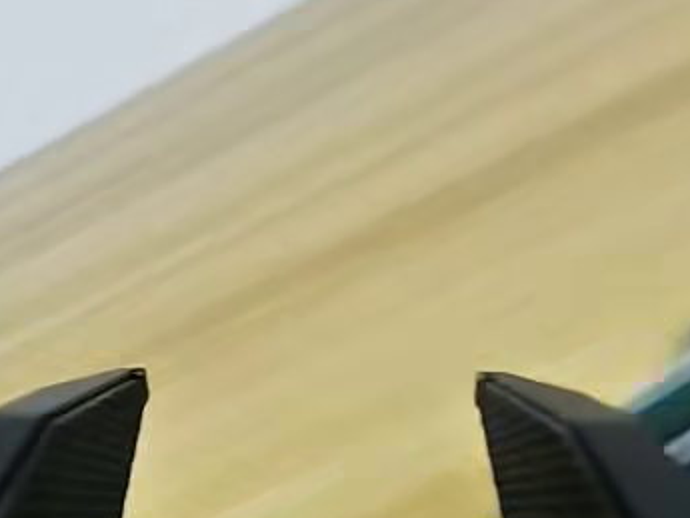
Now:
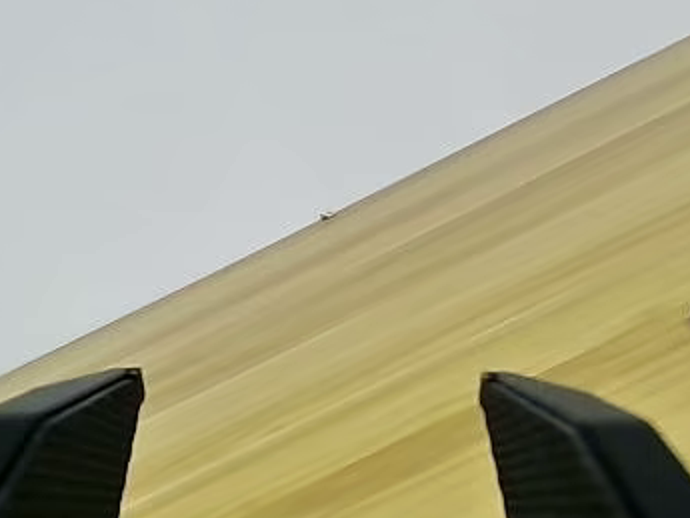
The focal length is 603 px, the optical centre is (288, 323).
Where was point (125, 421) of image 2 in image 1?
on the gripper
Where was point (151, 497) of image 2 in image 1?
[167, 265]
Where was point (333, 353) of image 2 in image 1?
[373, 103]
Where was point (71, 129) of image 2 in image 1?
out of view
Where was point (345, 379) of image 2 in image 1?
[391, 126]
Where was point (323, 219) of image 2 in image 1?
out of view
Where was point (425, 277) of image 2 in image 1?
[485, 11]
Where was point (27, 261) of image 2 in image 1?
out of view
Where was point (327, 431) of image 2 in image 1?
[374, 179]
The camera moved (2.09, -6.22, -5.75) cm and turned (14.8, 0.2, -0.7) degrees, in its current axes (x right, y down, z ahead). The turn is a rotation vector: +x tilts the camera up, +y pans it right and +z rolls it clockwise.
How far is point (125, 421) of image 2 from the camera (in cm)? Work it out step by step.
Match in image 1: it moves with the camera, so can't triangulate
Estimated depth ≈ 9.4 cm
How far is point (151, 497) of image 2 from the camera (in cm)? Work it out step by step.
Match in image 1: (167, 265)
Lens distortion: small
Corrected for the turn = (167, 265) rotated by (-14.8, -0.2, 0.7) degrees = (164, 420)
Parallax in y = 420 - 497 = -77 px
Pixels from centre = 420 - 323 = 97 px
Depth = (focal length * move down - pixels from centre * move ahead) / parallax = (603 * (-6.22) - 97 * (-5.75)) / (-77) = (-3750.66 - (-557.75)) / (-77) = -3192.91 / (-77) = 41.5 cm
